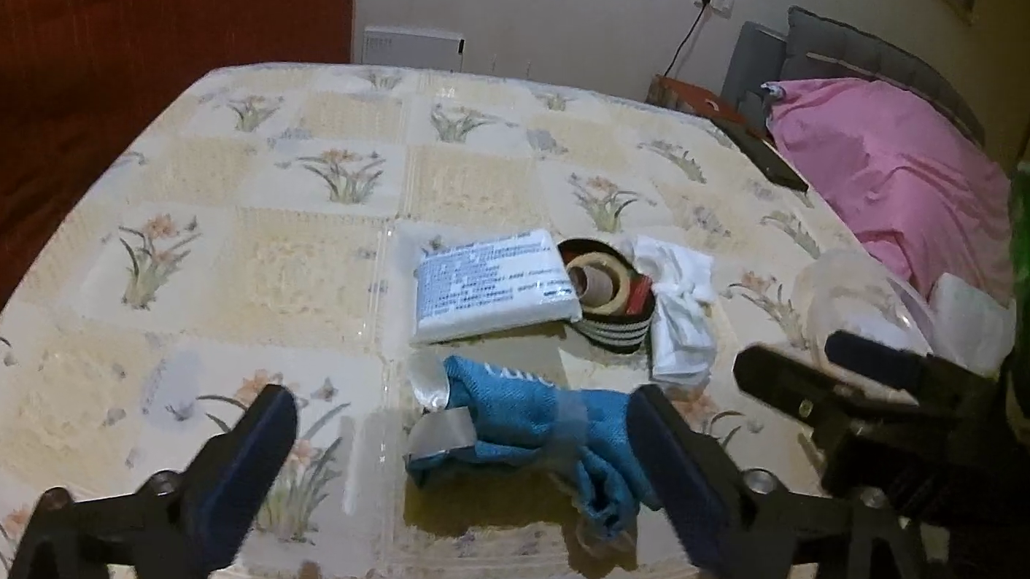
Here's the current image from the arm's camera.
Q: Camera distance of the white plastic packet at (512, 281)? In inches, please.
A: 8.4 in
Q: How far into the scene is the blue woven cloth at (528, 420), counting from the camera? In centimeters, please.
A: 15.1 cm
